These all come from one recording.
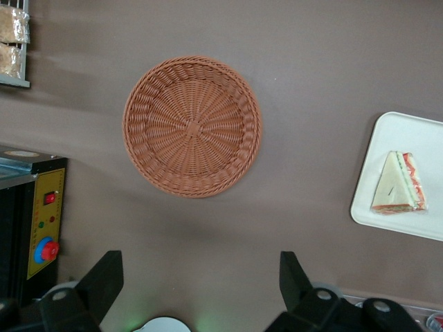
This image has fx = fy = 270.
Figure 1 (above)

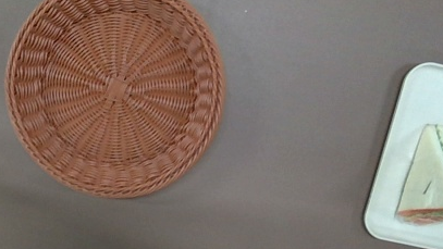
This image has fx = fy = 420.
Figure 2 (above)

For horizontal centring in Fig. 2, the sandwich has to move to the left.
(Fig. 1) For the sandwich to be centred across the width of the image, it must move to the left.
